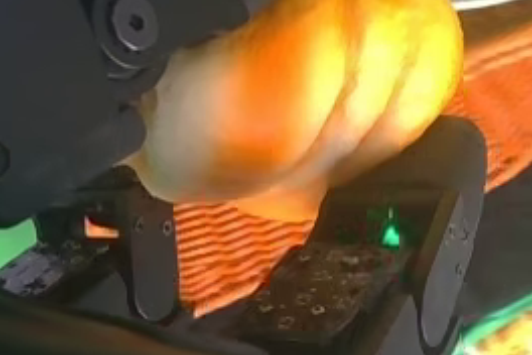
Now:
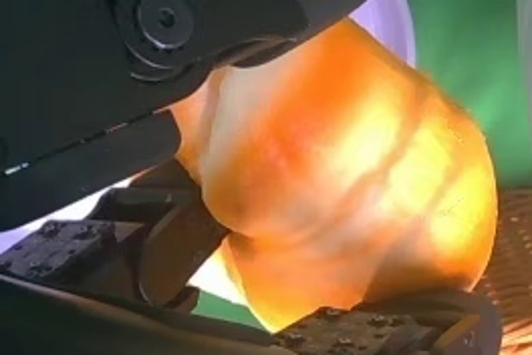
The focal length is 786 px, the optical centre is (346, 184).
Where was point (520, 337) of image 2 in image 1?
hidden
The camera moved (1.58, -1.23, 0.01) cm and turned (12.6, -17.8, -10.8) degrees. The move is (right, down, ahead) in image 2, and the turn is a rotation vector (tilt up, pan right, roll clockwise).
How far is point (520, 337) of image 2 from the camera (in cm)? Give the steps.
Same point in image 1: hidden, so can't triangulate
Estimated depth ~ 27.9 cm
